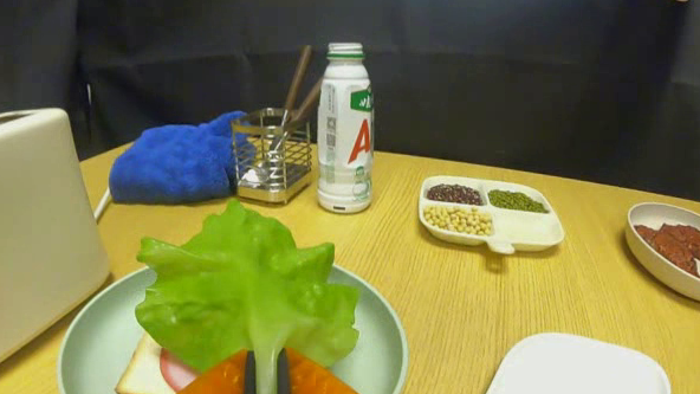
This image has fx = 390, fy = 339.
Operator: From this vantage point, how far off is the pale green plate @ (94,346) in inches?
Robot: 7.6 inches.
Operator: Tell me how far it is between point (464,383) and the round wooden table @ (436,292). Report lengths in inches.
Robot: 4.1 inches.
Operator: For the log: distance between the pale green plate @ (94,346) and the white bottle @ (345,127) in inches?
Robot: 12.9 inches.
